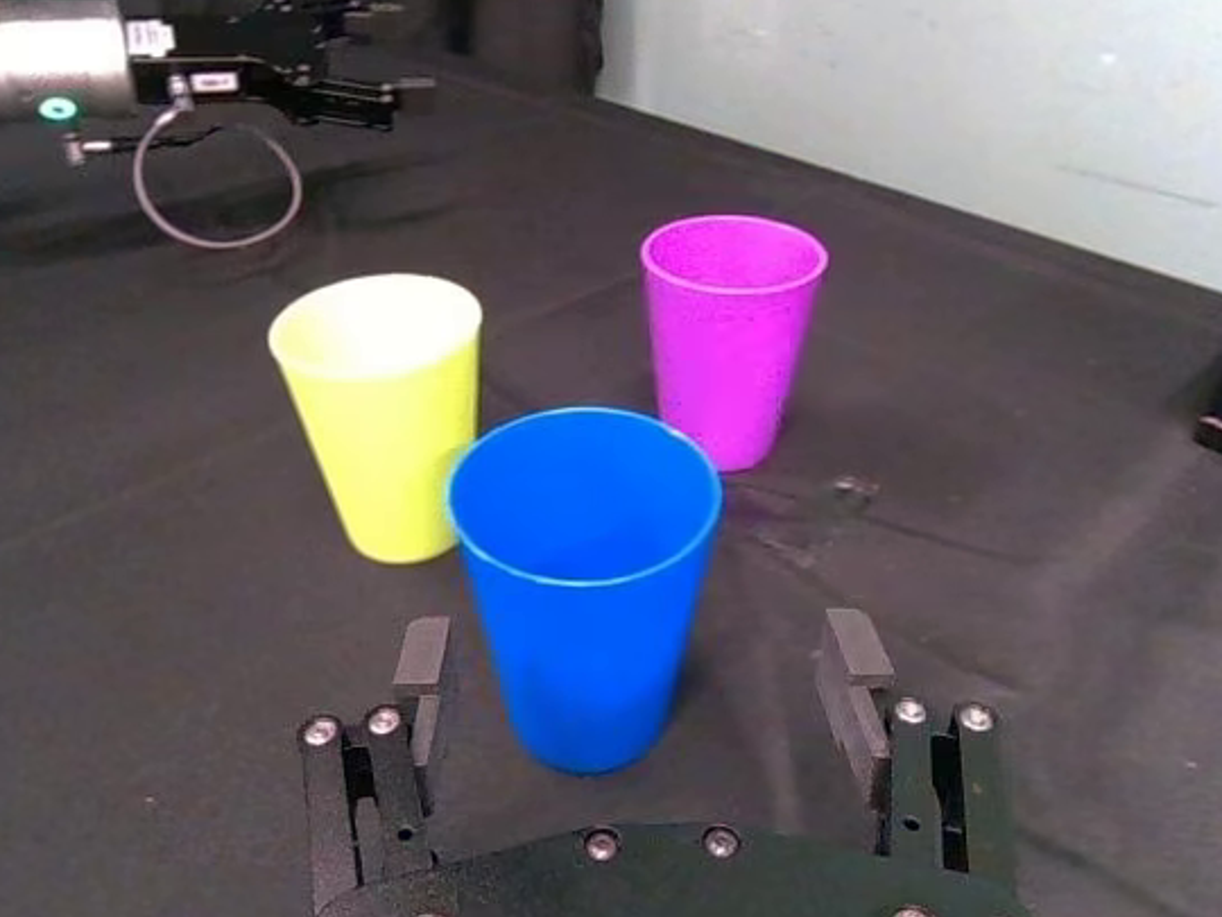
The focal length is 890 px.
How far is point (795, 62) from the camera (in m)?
0.919
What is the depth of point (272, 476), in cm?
34.3
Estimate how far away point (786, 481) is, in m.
0.337
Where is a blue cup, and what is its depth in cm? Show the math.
Pixel: (584, 553)
Opposite edges: (560, 410), (653, 741)
Span in the image = sqrt((653 - 560)^2 + (741 - 410)^2) = 344 px
Real span: about 9.1 cm
Distance from the camera = focal length * real span / span in the image = 890 * 9.1 / 344 = 23.5 cm
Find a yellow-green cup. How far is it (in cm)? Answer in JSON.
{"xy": [383, 408], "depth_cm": 25.5}
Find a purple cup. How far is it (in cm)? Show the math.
Pixel: (734, 336)
Opposite edges: (649, 318), (797, 360)
Span in the image = sqrt((797 - 649)^2 + (360 - 318)^2) = 154 px
Real span: about 5.5 cm
Distance from the camera = focal length * real span / span in the image = 890 * 5.5 / 154 = 31.8 cm
